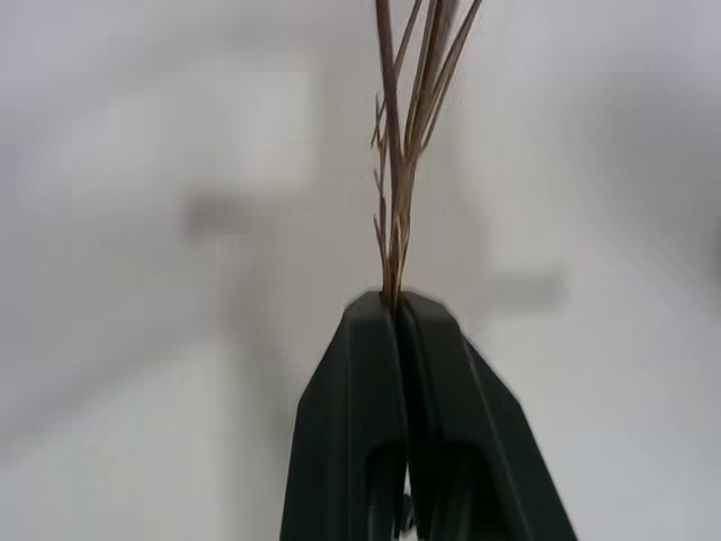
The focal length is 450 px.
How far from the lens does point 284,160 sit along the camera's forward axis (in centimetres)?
16.8

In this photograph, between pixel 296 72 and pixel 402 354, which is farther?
pixel 296 72

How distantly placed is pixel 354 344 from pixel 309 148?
11.4 cm

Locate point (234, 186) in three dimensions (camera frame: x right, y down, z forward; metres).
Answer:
(-0.046, -0.032, 0.167)

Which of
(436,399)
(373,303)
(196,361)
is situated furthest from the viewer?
(196,361)

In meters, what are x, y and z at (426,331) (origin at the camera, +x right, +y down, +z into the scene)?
(0.012, 0.010, 0.074)

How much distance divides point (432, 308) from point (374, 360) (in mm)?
18

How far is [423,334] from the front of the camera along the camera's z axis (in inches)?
2.90

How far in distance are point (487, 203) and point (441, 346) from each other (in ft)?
0.374

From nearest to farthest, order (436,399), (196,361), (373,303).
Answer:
(436,399), (373,303), (196,361)

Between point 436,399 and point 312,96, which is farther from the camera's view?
point 312,96

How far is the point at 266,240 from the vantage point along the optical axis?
0.163m

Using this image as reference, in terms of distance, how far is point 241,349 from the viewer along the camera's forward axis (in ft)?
0.517

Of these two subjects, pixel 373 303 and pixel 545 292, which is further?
pixel 545 292

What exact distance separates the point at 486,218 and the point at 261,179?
8.7 centimetres

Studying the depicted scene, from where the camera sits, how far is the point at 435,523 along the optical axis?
0.219 feet

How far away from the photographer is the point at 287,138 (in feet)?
0.557

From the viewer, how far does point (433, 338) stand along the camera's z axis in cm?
7.3

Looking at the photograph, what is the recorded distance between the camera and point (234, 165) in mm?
168

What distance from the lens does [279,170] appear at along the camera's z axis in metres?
0.168

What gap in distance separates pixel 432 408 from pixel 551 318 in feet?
0.413

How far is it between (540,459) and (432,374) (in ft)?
0.061

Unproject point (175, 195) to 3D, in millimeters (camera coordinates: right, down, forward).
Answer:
(-67, -28, 165)
